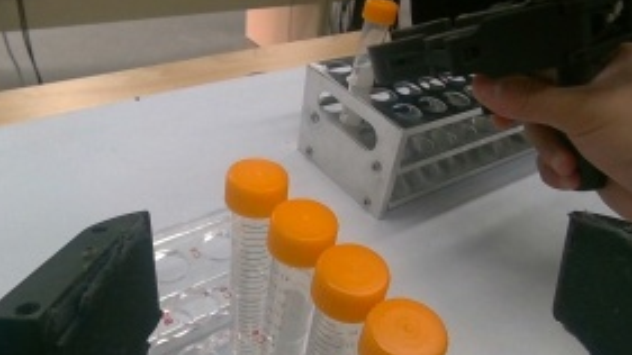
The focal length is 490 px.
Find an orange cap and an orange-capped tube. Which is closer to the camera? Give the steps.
Orange cap: pixel (257, 178), depth ≈ 15.9 cm
Orange-capped tube: pixel (403, 340), depth ≈ 11.7 cm
Compare the depths: 11.7 < 15.9
Closer: orange-capped tube
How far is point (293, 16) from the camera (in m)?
1.801
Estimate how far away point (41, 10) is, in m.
1.371
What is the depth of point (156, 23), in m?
2.442
